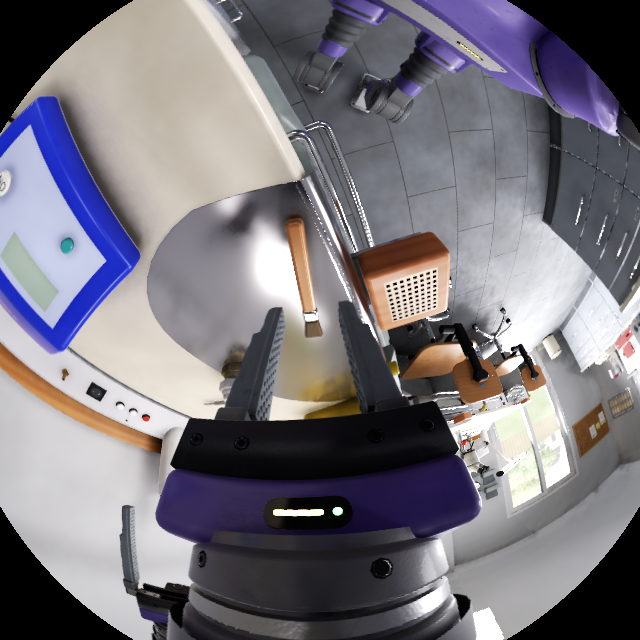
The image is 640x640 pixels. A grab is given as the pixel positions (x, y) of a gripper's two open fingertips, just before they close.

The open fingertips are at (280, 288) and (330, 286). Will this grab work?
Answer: Yes

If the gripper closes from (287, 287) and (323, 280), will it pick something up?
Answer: Yes

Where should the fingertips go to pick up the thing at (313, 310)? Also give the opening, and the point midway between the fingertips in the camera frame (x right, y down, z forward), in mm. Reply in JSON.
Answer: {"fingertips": [[287, 289], [324, 284]], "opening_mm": 36, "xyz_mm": [-13, -32, 212]}

